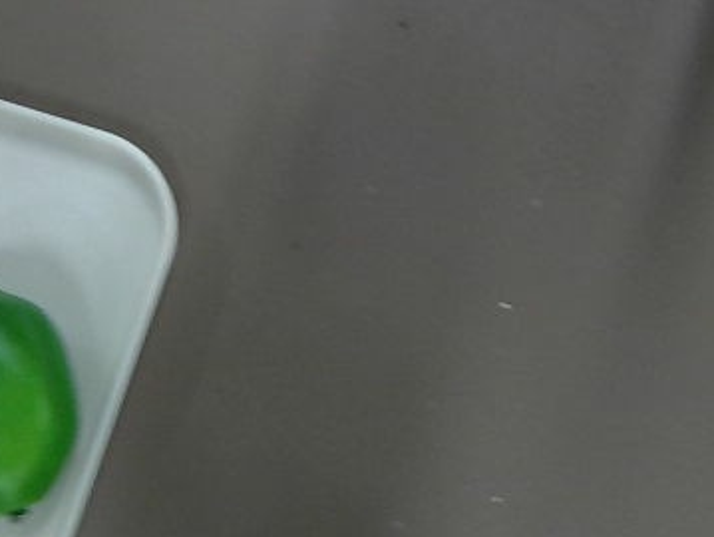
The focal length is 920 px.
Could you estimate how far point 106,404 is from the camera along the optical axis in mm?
315

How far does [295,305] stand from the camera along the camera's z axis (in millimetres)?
320

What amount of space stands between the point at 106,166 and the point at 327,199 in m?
0.08

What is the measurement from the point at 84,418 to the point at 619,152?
0.668ft

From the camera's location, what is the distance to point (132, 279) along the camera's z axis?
0.32 meters

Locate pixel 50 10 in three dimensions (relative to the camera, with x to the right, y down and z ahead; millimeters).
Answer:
(-110, -92, 325)

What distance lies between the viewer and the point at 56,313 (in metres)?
0.32

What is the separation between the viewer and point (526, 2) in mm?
317

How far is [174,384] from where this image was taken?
1.053 feet

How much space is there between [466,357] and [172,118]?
0.13 m

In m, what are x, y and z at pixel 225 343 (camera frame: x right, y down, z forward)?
(-0.045, 0.025, 0.321)

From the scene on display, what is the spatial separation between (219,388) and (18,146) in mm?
110

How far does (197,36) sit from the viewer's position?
1.057 feet

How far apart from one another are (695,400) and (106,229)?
209mm

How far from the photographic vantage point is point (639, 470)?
314 mm

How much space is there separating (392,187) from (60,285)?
119 mm

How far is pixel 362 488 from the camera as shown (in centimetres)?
31.8

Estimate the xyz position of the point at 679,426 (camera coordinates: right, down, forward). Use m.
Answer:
(0.108, 0.053, 0.313)
